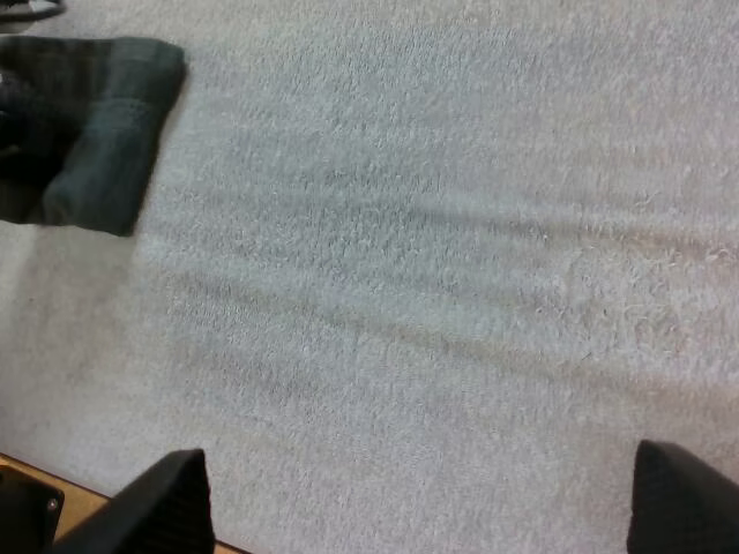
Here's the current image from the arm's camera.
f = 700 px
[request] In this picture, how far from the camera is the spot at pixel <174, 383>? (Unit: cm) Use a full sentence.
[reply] From the viewpoint of this photo, the spot at pixel <174, 383> is 47.3 cm away.
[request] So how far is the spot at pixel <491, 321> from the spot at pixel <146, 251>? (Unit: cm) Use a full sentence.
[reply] The distance from the spot at pixel <491, 321> to the spot at pixel <146, 251> is 26.9 cm.
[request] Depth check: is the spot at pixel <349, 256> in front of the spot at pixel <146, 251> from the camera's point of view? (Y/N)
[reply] Y
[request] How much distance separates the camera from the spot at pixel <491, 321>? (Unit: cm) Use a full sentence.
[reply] The spot at pixel <491, 321> sits 37.5 cm from the camera.
